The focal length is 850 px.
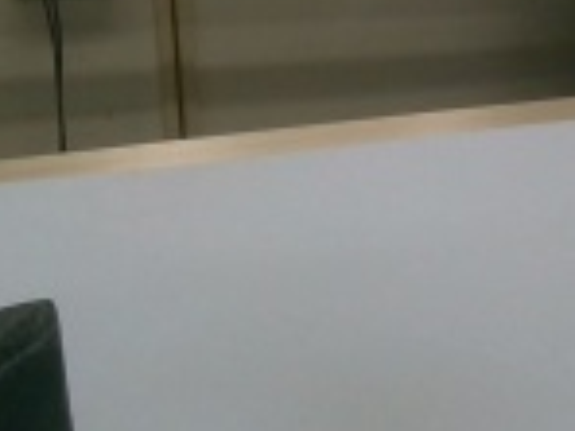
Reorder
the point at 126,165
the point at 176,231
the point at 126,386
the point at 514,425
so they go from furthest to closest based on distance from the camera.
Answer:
the point at 126,165
the point at 176,231
the point at 126,386
the point at 514,425

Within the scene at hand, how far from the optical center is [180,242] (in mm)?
377

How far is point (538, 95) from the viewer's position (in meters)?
1.951

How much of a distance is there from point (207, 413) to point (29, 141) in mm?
1345

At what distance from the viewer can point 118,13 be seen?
4.967ft

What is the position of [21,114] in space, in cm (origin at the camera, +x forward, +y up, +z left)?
(150.7, 16.8, 44.7)

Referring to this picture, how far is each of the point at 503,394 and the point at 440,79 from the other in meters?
1.622

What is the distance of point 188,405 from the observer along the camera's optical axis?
0.884 feet

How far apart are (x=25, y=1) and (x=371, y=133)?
1038 millimetres

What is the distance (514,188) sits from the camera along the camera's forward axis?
433 mm

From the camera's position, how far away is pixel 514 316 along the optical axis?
315 mm

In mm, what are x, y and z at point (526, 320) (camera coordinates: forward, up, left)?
(312, -40, -91)

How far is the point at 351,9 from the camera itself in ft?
5.533

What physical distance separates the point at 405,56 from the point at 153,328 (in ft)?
5.044

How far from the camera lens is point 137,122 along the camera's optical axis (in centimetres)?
160.2

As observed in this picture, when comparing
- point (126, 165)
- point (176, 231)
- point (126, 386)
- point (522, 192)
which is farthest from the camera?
point (126, 165)

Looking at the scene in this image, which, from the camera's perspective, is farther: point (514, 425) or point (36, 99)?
point (36, 99)

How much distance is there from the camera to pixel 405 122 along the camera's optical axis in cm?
58.6

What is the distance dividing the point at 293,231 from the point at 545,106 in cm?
31.1

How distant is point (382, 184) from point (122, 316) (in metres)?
0.169

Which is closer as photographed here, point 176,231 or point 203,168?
point 176,231

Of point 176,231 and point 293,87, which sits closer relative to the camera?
point 176,231

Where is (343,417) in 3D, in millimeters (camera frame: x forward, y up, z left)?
(261, -64, -18)
